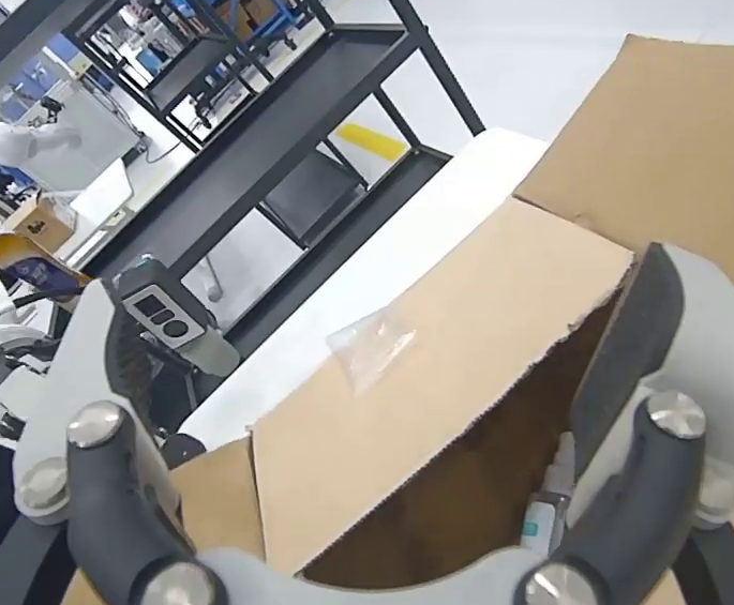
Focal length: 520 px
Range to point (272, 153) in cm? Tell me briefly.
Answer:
Approximately 74.6 cm.
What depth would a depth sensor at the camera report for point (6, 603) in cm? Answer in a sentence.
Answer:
Point (6, 603) sits about 7.4 cm away.
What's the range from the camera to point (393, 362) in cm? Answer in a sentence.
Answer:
It's 29.1 cm away.
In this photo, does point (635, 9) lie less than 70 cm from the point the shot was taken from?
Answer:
no
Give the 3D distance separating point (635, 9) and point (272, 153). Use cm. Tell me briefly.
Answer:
Straight line: 157.1 cm.
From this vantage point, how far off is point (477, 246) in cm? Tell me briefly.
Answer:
Around 30.1 cm.
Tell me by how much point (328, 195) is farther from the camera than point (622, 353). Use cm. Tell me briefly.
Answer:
Around 155.2 cm, I think.
